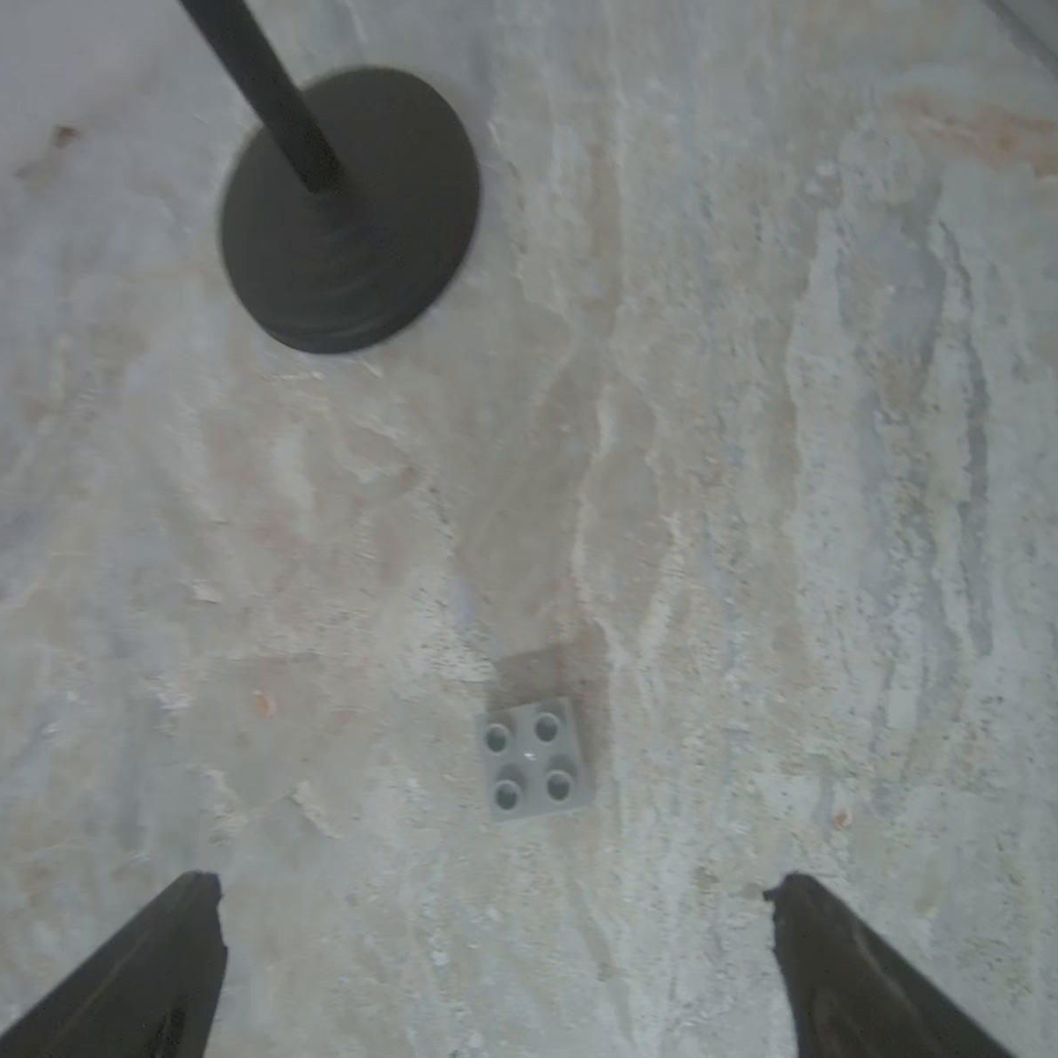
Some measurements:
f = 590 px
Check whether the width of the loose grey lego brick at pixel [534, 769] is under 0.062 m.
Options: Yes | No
Yes
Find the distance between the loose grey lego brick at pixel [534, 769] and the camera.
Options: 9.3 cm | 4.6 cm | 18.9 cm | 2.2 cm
18.9 cm
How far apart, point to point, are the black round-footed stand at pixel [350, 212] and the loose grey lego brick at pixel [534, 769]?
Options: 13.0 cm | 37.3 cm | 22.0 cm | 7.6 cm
22.0 cm
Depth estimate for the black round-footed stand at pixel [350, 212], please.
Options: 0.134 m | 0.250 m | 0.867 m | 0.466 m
0.250 m
